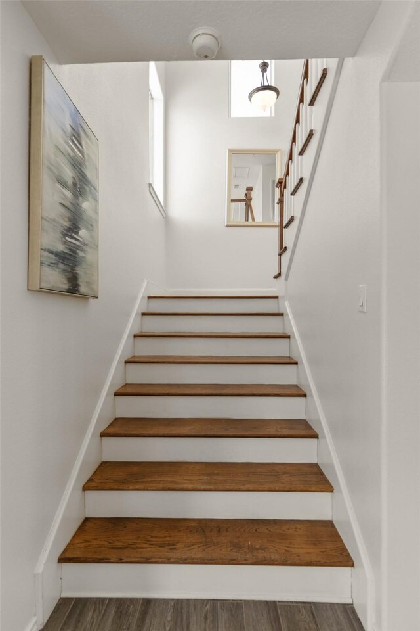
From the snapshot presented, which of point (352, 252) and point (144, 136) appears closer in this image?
point (352, 252)

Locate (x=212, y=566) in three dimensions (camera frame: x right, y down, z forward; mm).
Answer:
(9, 959, 1441)

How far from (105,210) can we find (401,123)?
153 cm

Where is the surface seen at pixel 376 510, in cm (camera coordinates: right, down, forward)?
(55, 64, 124)

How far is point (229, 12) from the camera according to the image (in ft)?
3.96

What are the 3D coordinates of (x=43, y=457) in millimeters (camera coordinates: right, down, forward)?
(-601, 513, 1363)

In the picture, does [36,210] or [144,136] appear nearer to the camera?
[36,210]

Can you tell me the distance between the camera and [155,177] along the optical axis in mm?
4094

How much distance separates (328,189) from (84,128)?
1.16 metres

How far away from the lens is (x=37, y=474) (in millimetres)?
1312

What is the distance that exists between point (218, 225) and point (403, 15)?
3.51 metres

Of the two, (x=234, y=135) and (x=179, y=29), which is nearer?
(x=179, y=29)

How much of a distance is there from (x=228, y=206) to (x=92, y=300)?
2969 mm

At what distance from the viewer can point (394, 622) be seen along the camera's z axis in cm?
120

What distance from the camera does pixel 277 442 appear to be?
75.0 inches

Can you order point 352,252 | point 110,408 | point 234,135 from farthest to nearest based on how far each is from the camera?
point 234,135 → point 110,408 → point 352,252

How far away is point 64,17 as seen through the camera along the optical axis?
1.25 m

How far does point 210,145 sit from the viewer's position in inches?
177

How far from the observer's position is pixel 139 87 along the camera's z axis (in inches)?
121

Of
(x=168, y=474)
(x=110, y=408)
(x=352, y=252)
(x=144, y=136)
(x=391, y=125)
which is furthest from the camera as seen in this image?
(x=144, y=136)

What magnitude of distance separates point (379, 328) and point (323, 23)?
1.03 m

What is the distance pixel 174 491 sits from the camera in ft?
5.44

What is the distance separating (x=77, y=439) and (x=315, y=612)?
1.16 metres
